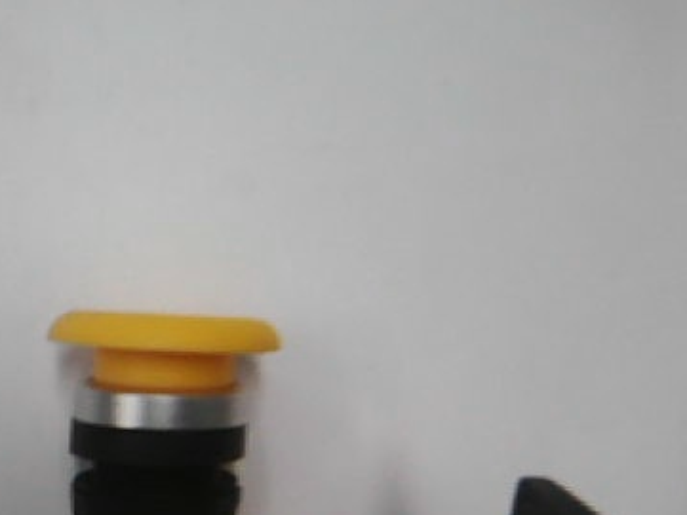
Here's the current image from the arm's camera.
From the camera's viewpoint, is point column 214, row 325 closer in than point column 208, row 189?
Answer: yes
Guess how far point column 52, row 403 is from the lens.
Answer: 6.5 inches
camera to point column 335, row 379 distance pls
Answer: 7.0 inches
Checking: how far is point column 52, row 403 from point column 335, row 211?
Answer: 2.5 inches
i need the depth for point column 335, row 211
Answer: 7.1 inches
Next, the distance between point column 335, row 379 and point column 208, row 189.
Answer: 1.7 inches
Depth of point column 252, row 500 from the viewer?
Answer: 6.8 inches
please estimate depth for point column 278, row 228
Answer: 7.0 inches
